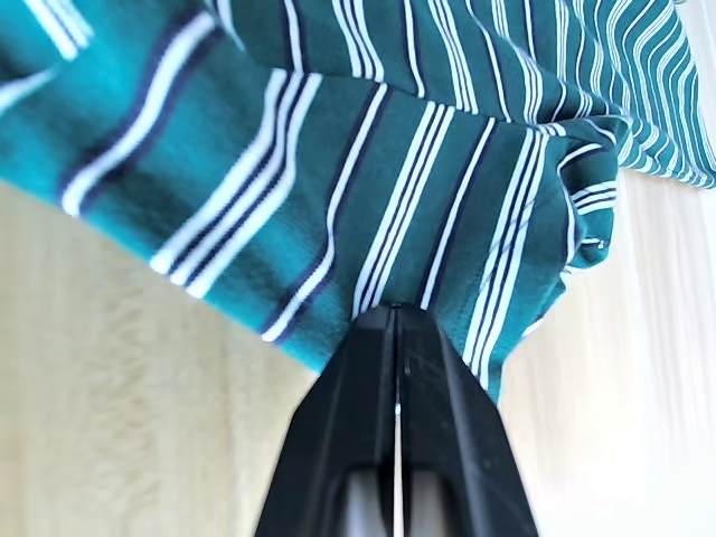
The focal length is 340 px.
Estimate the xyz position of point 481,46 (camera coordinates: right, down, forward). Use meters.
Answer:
(0.043, -0.087, 0.123)

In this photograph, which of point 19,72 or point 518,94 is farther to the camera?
point 518,94

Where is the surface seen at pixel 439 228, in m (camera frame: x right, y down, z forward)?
(0.025, -0.019, 0.110)

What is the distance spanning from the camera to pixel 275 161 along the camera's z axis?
3.19 inches

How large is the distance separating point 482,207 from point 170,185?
0.09 m

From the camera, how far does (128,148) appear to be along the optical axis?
7.1 centimetres

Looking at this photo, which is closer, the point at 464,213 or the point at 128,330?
the point at 128,330

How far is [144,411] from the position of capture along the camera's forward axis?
0.08m

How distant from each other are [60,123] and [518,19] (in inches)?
6.83

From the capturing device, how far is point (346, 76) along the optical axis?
93 millimetres

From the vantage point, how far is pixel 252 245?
78 millimetres

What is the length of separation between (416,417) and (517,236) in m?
0.09

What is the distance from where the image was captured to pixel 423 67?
10.8 centimetres

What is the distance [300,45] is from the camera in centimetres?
8.8

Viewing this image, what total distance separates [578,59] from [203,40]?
18.8cm

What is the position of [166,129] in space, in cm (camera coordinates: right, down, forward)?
(-4.2, -3.4, 7.4)

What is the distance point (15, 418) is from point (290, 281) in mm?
60

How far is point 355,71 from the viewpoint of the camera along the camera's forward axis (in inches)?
3.72

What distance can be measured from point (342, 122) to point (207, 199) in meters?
0.04

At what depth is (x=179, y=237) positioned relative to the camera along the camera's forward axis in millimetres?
75

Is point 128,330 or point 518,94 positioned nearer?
point 128,330
